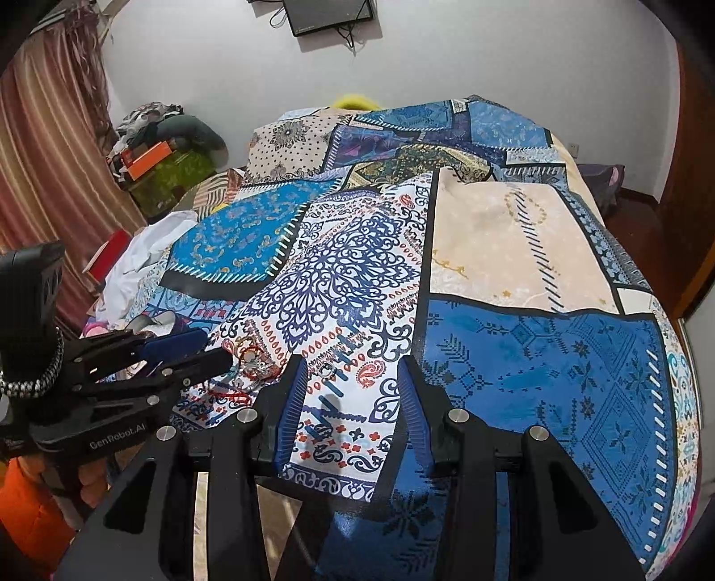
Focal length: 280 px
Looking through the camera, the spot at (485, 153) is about 45 cm away.
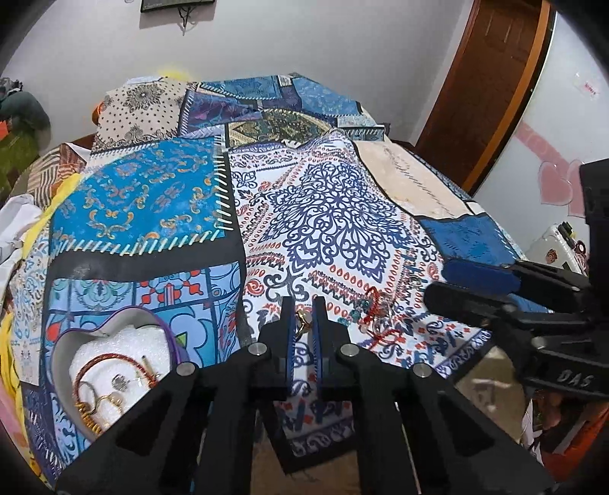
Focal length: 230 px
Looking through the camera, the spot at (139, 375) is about 9 cm away.
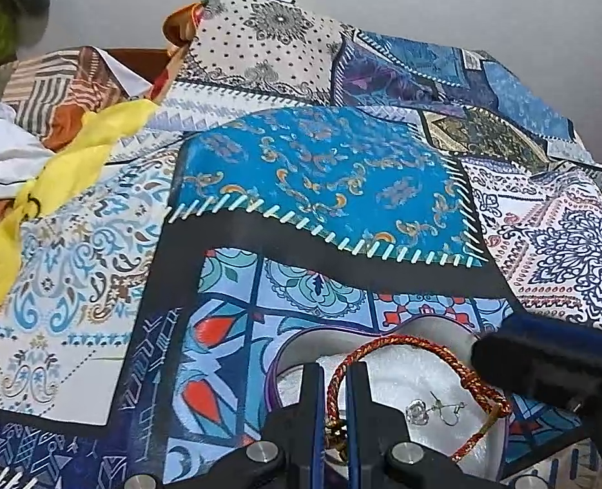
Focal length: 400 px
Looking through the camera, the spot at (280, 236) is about 22 cm away.
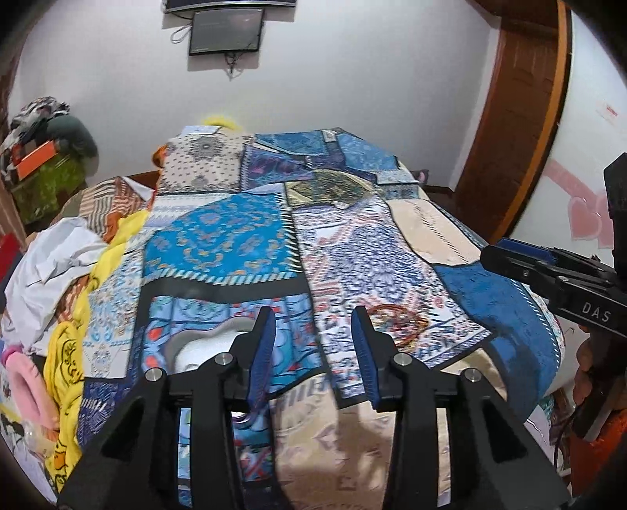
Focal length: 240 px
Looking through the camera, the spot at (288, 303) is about 27 cm away.
